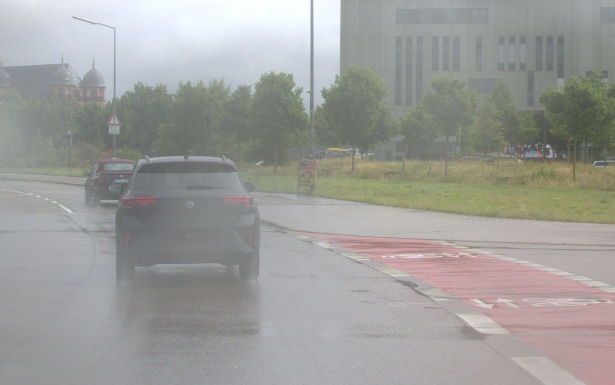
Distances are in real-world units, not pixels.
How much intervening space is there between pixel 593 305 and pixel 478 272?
4204 millimetres

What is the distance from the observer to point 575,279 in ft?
55.4

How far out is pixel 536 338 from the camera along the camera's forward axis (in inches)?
455

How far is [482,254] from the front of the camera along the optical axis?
21711 mm

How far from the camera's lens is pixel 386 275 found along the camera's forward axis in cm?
1798

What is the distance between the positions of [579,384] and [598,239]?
15.9 metres

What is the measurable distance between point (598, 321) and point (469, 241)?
39.3 feet

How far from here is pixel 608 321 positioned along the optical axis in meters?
12.6

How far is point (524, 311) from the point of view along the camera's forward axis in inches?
542

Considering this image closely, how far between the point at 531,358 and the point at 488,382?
133 cm

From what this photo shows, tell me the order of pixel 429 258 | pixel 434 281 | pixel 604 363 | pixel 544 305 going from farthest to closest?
1. pixel 429 258
2. pixel 434 281
3. pixel 544 305
4. pixel 604 363

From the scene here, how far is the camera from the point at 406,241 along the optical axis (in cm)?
2504

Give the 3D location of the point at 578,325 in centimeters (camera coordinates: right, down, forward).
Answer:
(249, 121, 1274)

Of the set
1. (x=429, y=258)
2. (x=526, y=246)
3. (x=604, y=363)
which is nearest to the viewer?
(x=604, y=363)

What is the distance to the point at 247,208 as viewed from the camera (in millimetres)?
16043

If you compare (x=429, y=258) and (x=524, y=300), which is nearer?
(x=524, y=300)

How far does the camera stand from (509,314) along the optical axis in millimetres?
13223

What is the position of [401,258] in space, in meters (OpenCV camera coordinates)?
(1.42, 0.99, 20.88)

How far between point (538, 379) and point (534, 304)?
15.5ft

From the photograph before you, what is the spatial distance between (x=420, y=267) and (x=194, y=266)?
4.32 metres

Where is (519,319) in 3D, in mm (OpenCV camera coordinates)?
(1996, 1182, 12989)

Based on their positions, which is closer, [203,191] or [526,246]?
[203,191]

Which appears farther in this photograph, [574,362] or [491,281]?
[491,281]
